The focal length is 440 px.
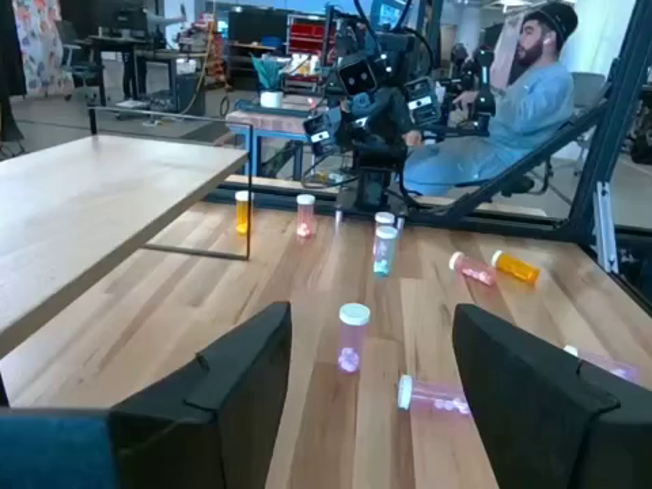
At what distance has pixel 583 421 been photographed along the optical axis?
60mm

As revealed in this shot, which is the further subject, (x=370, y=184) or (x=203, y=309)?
(x=370, y=184)

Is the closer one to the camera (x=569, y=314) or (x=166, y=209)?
(x=166, y=209)

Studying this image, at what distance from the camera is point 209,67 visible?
4880 millimetres

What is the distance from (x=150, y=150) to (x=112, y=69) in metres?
5.24

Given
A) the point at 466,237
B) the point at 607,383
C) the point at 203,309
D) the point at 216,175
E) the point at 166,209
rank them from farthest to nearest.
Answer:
the point at 466,237
the point at 203,309
the point at 216,175
the point at 166,209
the point at 607,383

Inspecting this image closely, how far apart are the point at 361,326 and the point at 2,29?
195.42 inches

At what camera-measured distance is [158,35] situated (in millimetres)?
4590

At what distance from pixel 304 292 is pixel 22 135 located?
4.44 metres

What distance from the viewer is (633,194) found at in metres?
3.46

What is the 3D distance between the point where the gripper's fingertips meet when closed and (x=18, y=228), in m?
0.28

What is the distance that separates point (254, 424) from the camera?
0.07 m

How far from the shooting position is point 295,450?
0.32 metres

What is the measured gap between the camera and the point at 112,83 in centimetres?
495.5

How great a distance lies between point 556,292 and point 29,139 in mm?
4443

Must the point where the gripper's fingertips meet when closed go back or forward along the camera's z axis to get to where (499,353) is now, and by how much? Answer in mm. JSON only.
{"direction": "back", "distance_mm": 26}

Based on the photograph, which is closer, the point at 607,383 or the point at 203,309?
the point at 607,383

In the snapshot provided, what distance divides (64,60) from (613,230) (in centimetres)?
578.6

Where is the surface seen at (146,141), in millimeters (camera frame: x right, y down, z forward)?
(-213, -121, 528)

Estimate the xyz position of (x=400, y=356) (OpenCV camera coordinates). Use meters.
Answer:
(0.072, 0.109, 0.426)

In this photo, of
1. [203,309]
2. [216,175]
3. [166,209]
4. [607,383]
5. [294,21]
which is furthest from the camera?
[294,21]

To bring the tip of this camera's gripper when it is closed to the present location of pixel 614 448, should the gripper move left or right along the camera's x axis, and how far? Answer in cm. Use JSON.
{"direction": "right", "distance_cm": 2.3}

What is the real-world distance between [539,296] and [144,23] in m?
5.10

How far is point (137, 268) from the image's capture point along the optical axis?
55.0 cm

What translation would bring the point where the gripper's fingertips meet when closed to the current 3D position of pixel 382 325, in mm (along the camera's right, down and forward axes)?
(47, 67, 364)

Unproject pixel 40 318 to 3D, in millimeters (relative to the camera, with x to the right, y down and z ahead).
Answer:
(-135, 35, 211)

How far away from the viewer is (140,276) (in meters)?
0.53
